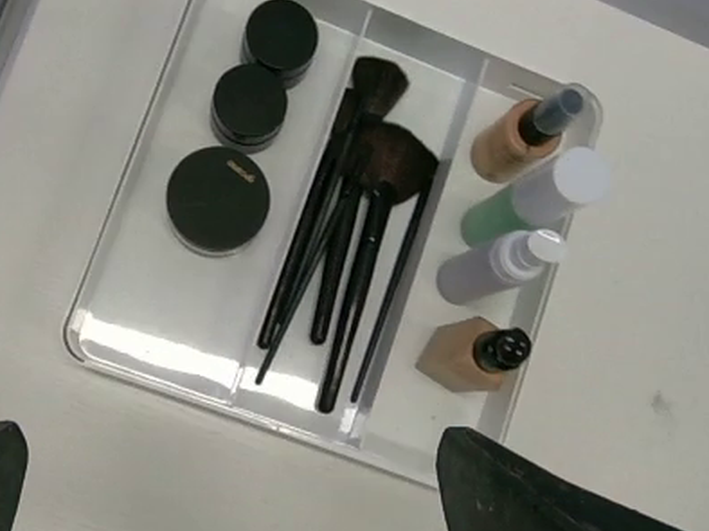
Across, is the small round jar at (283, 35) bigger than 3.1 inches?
No.

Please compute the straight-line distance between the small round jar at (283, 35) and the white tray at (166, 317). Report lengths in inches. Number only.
7

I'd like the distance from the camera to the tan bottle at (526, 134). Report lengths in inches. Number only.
16

